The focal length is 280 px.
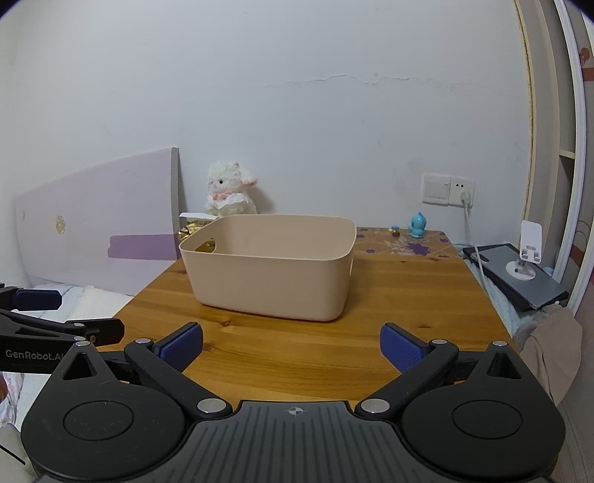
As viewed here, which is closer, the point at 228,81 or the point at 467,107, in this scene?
the point at 467,107

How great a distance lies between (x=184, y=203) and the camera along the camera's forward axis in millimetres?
920

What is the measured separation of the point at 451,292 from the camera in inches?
19.20

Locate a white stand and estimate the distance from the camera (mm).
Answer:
(526, 260), 521 mm

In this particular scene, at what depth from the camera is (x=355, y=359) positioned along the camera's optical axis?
363mm

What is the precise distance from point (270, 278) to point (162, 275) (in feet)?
1.19

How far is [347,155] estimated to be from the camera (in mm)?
757

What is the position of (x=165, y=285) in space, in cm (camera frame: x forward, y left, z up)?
(57.4, 29.6, -5.5)

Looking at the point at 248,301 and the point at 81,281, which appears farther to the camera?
the point at 81,281

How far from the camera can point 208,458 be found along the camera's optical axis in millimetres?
40

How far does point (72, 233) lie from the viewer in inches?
38.24

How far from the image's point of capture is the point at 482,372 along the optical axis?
63 millimetres

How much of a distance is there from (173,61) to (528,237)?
3.944ft

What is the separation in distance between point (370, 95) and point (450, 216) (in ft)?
1.45

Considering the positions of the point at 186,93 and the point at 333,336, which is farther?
the point at 186,93

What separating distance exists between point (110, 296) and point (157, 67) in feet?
3.03

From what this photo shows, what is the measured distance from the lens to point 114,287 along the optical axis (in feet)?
3.29

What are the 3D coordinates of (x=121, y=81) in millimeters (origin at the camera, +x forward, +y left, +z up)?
(732, 671, 685)
